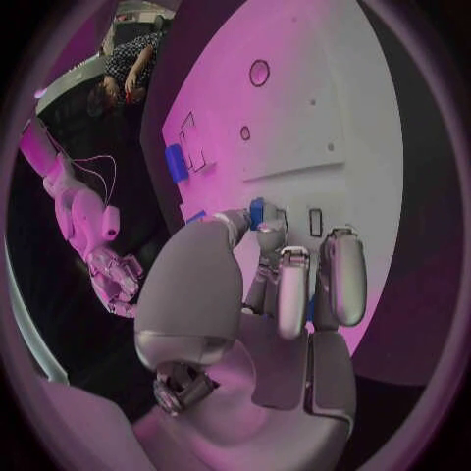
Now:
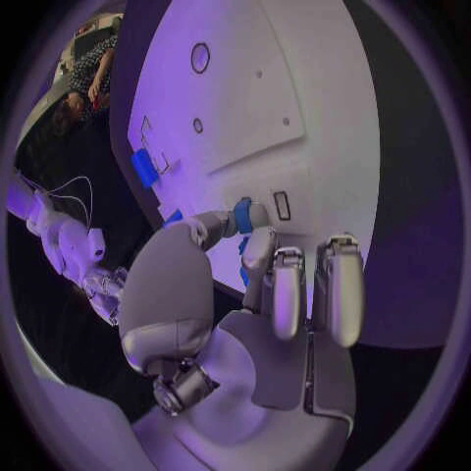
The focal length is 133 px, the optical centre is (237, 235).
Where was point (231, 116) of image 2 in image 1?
[280, 132]
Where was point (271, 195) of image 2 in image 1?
[306, 211]
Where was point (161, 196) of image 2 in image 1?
[186, 195]
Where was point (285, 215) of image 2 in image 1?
[316, 232]
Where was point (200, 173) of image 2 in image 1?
[237, 178]
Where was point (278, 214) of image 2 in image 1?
[309, 230]
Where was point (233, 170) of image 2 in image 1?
[272, 181]
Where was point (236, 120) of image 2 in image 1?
[285, 136]
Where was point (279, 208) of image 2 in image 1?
[311, 224]
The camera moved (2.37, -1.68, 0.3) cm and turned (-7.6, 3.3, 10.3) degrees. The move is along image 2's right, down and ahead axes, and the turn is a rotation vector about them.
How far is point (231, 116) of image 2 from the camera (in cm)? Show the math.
In image 1: (280, 132)
Lens distortion: too large to triangulate
Depth ~ 9.2 cm
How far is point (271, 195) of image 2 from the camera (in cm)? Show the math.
In image 1: (306, 211)
Lens distortion: too large to triangulate
Depth ~ 11.5 cm
